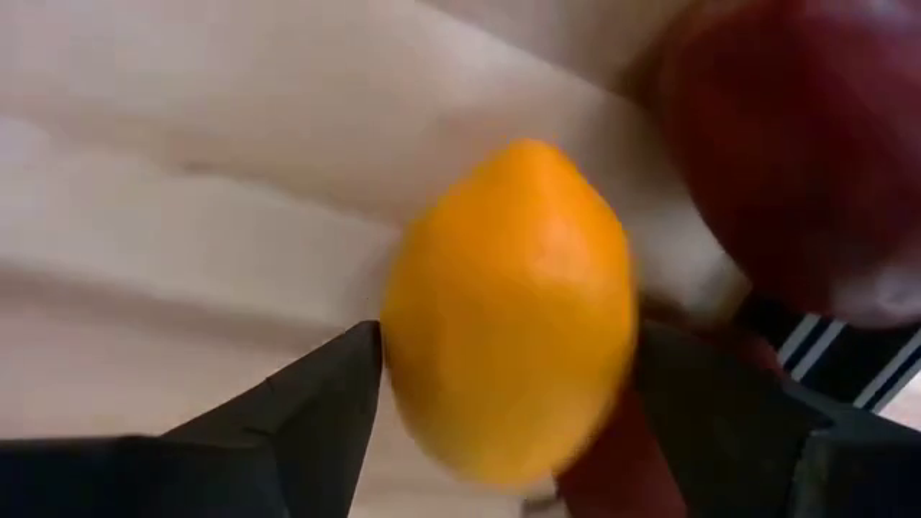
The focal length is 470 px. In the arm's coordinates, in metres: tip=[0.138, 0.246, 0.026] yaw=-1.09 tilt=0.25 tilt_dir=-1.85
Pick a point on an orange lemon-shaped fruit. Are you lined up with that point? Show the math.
Orange lemon-shaped fruit: at (507, 310)
Where the gripper would land: (514, 340)
Offset right in the picture ≈ -0.004 m
Offset up in the picture ≈ 0.017 m
Picture right, in the arm's axes = (cos(yaw), sin(yaw)) = (cos(-1.09), sin(-1.09)) = (0.462, -0.887)
Picture up, in the arm's axes = (-sin(yaw), cos(yaw)) = (0.887, 0.462)
Move = offset right × picture right + offset up × picture up = -0.004 × (0.462, -0.887) + 0.017 × (0.887, 0.462) = (0.013, 0.011) m
Goal = tip + move = (0.138, 0.246) + (0.013, 0.011) = (0.151, 0.257) m
Distance to move = √(0.013² + 0.011²) = 0.017 m
Lined up (within 0.02 m)? 0.017 < 0.02, so yes
